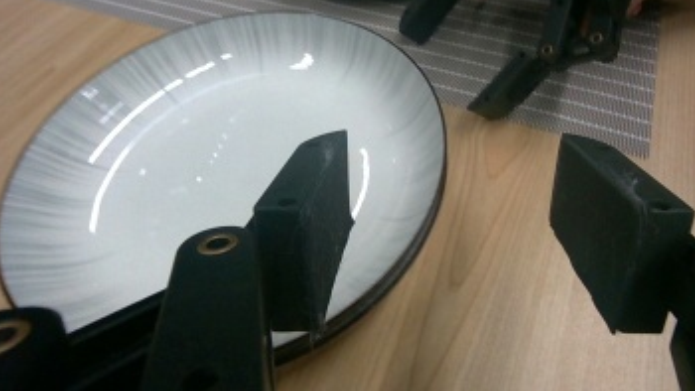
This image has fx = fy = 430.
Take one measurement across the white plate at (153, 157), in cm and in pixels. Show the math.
Physical size: about 17.7 cm
Edge pixels: (15, 171), (444, 174)
Apparent size = sqrt((444 - 15)^2 + (174 - 171)^2) = 429 px
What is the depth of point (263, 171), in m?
0.208
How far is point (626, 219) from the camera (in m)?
0.076
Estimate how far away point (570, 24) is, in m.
0.206
